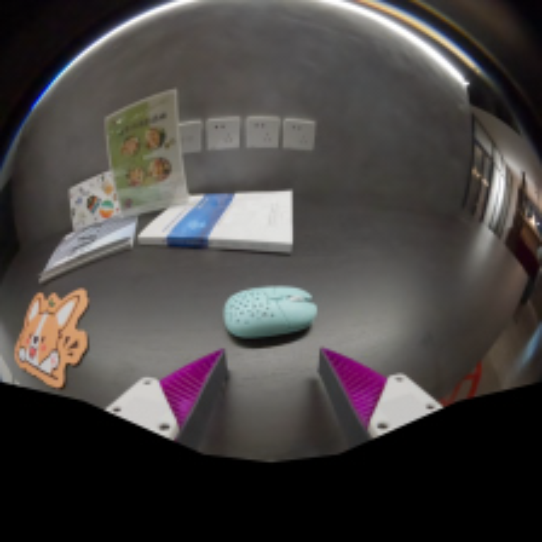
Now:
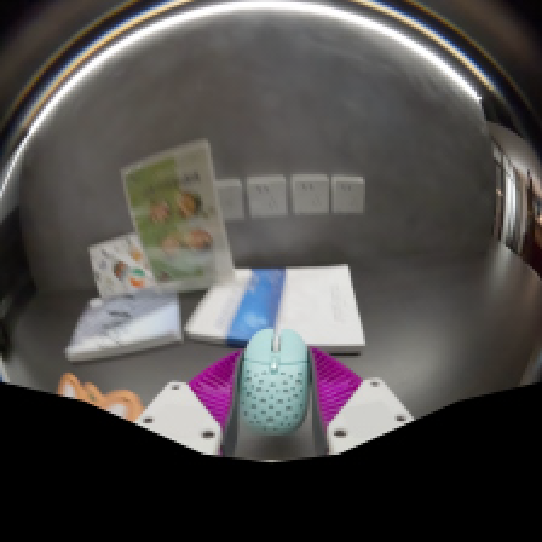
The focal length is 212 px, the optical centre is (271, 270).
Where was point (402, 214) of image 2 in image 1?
[355, 157]
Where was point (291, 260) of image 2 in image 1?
[241, 187]
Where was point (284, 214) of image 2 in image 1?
[236, 147]
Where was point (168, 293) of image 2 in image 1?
[130, 216]
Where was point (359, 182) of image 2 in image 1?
[310, 124]
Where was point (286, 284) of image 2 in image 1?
[232, 202]
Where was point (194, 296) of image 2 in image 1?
[151, 215]
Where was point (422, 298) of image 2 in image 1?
[367, 227]
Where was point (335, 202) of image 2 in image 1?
[284, 138]
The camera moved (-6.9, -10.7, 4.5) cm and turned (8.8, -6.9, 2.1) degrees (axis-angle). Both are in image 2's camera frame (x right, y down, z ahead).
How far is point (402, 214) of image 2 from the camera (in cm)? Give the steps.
In image 1: (355, 157)
Lens distortion: too large to triangulate
Depth by eye ≈ 51.5 cm
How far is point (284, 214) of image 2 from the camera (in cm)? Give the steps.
In image 1: (236, 147)
Lens distortion: too large to triangulate
Depth by eye ≈ 49.7 cm
